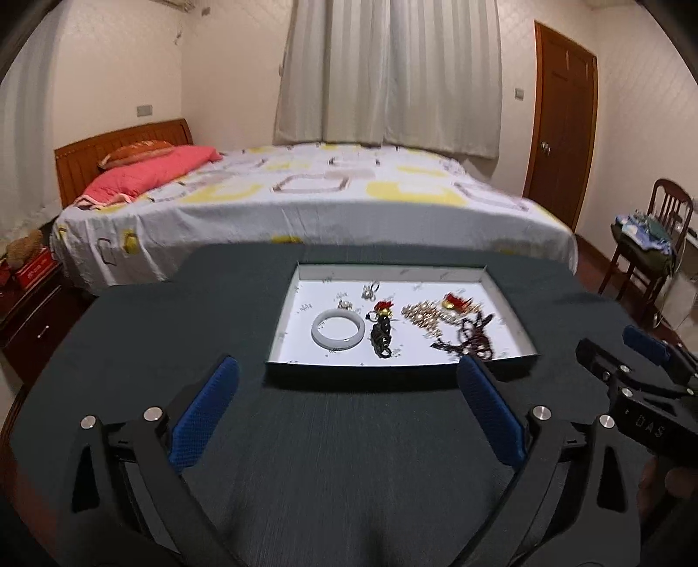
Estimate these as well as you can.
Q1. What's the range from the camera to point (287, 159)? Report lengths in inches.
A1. 48.3

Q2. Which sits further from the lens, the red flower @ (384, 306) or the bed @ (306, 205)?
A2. bed

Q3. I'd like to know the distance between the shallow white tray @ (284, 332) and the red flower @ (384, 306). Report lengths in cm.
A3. 14.4

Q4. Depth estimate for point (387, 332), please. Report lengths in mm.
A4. 338

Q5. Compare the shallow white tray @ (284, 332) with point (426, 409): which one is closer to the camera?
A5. point (426, 409)

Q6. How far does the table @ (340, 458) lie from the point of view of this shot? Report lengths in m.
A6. 0.209

